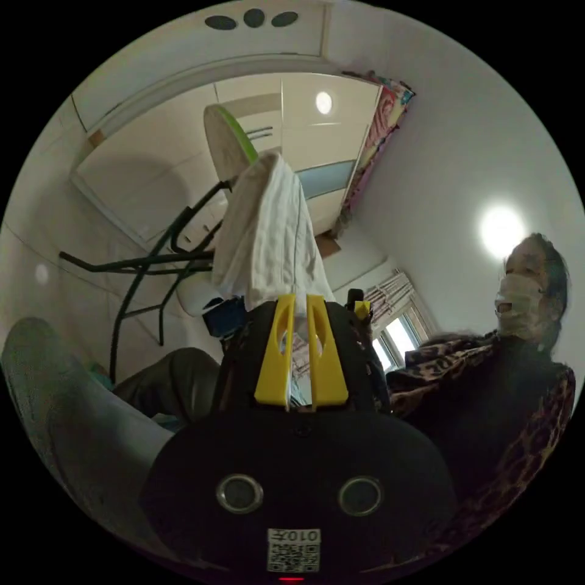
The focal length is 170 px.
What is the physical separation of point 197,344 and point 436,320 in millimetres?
3772

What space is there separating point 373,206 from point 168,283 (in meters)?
3.305

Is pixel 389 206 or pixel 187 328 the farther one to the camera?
pixel 389 206

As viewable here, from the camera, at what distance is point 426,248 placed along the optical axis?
214.8 centimetres

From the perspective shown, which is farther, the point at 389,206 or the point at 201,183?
the point at 389,206

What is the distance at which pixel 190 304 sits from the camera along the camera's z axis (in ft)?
5.159

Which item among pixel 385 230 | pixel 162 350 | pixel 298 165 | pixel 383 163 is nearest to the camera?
pixel 162 350

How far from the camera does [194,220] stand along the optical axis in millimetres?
1291

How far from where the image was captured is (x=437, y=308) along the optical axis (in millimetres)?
2416

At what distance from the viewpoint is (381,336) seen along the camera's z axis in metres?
2.996

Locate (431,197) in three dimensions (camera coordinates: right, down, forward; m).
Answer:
(1.792, -1.317, 1.571)

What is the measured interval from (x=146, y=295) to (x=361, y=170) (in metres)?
2.896

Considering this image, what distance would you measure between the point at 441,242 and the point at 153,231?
3.374 m

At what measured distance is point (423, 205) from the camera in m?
1.761

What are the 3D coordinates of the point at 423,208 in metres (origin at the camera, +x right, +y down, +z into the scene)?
(1.806, -1.256, 1.795)

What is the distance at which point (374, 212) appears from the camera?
272.6 cm

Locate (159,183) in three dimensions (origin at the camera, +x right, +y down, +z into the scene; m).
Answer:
(-0.930, -0.794, 0.792)

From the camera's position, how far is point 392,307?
8.939ft

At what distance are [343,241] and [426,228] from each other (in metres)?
1.599

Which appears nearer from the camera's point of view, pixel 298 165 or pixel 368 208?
pixel 298 165

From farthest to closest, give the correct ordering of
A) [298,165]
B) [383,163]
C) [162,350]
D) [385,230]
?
[385,230]
[383,163]
[298,165]
[162,350]

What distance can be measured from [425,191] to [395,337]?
256.8 cm

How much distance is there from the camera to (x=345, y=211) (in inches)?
100.28
